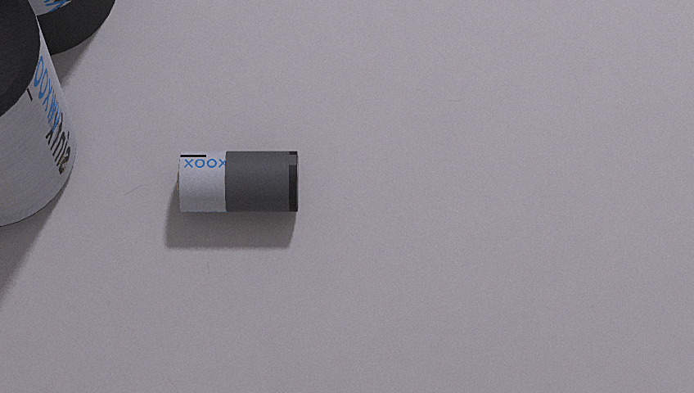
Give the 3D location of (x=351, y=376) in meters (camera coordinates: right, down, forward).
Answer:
(0.002, 0.075, 0.727)

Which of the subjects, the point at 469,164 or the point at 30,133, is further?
the point at 469,164

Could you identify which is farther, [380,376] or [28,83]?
[380,376]

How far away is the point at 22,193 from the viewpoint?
2.366 feet

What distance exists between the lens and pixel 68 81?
0.773 m

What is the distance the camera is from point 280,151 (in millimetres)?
740

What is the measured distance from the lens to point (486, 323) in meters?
0.735

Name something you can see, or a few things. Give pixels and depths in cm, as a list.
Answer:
- battery (238, 182): 73.0 cm

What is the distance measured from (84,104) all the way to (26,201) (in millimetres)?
61

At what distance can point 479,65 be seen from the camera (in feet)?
2.550

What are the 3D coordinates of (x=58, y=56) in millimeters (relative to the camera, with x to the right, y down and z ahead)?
(-129, -62, 777)

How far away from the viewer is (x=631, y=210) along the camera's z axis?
754mm

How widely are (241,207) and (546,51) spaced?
0.157m

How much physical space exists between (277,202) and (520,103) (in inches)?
4.75

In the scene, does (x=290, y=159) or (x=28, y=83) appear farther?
(x=290, y=159)

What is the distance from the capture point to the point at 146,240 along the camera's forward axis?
747 millimetres

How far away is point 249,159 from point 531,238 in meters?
0.126

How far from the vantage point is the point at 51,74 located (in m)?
0.691
